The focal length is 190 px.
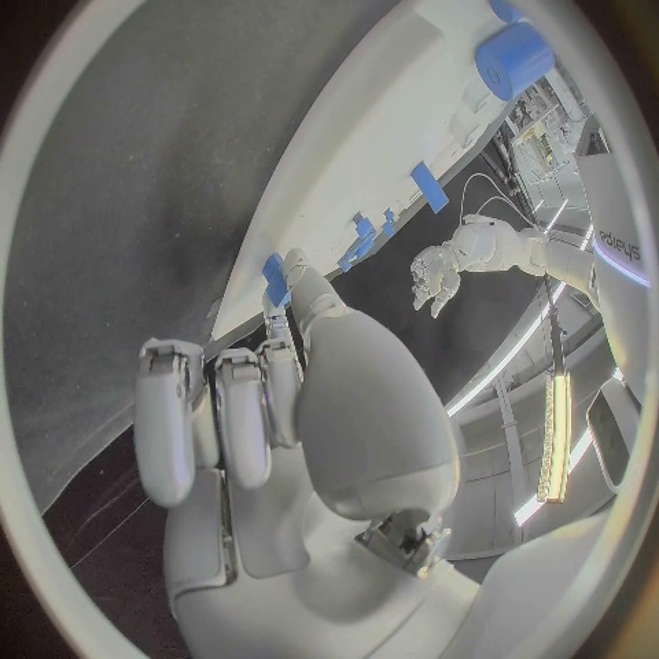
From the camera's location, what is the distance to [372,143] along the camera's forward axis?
0.06m

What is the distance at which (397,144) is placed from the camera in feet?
0.25

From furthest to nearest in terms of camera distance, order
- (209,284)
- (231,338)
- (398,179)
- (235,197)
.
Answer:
(231,338) > (398,179) > (209,284) > (235,197)

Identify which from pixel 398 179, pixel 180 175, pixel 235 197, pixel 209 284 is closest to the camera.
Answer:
pixel 180 175

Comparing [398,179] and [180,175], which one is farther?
[398,179]

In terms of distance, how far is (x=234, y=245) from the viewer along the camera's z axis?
8.9cm

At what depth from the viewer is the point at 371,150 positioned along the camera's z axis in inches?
2.70

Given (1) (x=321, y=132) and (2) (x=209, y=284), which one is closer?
(1) (x=321, y=132)

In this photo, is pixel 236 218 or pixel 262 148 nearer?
pixel 262 148

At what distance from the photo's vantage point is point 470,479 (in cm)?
170.1

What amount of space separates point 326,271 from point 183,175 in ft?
0.93

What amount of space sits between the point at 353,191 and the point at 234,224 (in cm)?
6.8

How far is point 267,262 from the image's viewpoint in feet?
0.39

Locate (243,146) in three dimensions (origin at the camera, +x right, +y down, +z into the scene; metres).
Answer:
(-0.027, -0.050, 0.047)

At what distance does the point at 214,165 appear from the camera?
0.04 metres

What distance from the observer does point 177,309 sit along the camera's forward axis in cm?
8.8

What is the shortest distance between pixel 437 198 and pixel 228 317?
0.661 feet

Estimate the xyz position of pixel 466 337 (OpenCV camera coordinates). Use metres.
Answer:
(0.999, 0.043, 1.079)

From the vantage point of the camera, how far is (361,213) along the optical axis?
14.2 cm

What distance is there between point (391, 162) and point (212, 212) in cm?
10.2

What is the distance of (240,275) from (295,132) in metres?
0.08

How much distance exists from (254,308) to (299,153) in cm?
14.6

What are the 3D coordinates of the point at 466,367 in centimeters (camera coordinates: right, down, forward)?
(105.1, 22.5, 112.4)
